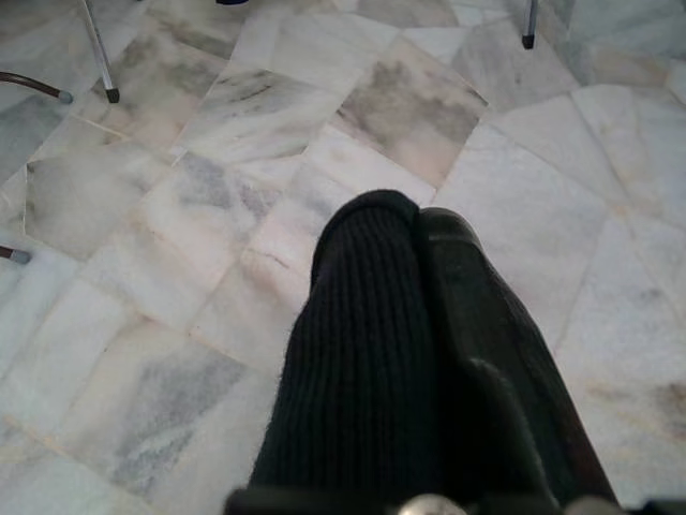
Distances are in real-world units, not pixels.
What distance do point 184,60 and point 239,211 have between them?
20.76 inches

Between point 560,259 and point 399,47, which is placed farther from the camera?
point 399,47

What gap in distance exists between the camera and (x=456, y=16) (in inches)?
46.68

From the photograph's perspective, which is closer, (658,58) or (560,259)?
(560,259)

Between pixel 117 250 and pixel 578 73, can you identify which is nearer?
pixel 117 250

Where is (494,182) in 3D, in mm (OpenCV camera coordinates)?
(317, -147, 908)

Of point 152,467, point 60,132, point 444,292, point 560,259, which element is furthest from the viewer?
point 60,132

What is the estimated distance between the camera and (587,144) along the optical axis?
3.104 feet

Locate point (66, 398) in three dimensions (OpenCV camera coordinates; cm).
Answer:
(-46.9, 24.7, 73.3)

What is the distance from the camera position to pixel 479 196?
892 millimetres

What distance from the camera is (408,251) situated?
0.236 feet

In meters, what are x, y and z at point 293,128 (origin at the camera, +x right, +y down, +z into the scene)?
(-0.115, -0.287, 0.997)

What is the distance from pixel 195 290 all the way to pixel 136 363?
159 mm

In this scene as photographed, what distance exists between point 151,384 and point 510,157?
32.98 inches

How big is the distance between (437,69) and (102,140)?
823 mm

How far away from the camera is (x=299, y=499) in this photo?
0.065 metres

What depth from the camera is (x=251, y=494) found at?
66 millimetres

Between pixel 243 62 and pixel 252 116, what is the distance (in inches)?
7.99

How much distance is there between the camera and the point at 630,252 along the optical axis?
828mm

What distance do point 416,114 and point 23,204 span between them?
2.903 ft

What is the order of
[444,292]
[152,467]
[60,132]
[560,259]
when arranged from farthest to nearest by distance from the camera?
[60,132], [560,259], [152,467], [444,292]

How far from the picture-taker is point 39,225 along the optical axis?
895mm

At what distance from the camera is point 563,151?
0.940 meters
